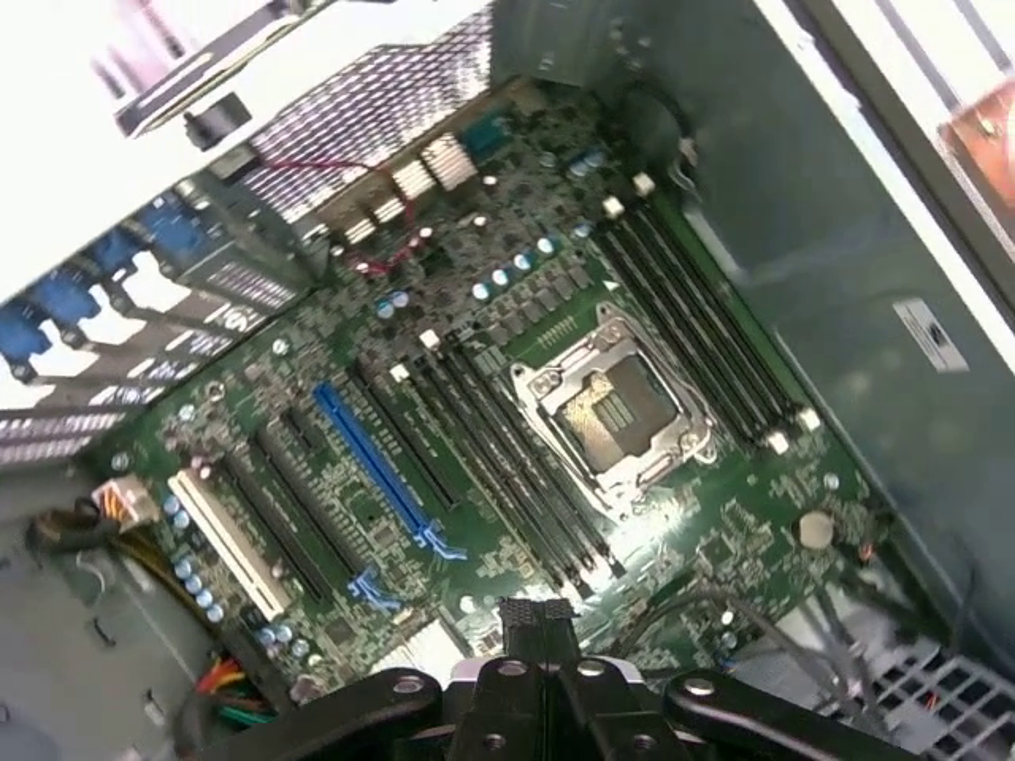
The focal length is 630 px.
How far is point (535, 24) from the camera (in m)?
0.24
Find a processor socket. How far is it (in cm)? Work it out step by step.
Position in the image: (608, 405)
Edge pixels: (571, 347), (661, 476)
Apparent size = √((661 - 571)² + (476 - 347)²) = 157 px
True size ≈ 8.3 cm
Depth = focal length × true size / apparent size = 630 × 8.3 / 157 = 33.3 cm
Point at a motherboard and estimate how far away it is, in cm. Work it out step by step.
Position in the image: (524, 397)
Edge pixels: (227, 630), (732, 289)
Apparent size = √((732 - 227)² + (630 - 289)²) = 609 px
True size ≈ 32.1 cm
Depth = focal length × true size / apparent size = 630 × 32.1 / 609 = 33.2 cm
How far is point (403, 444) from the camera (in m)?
0.32
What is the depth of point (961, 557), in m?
0.30
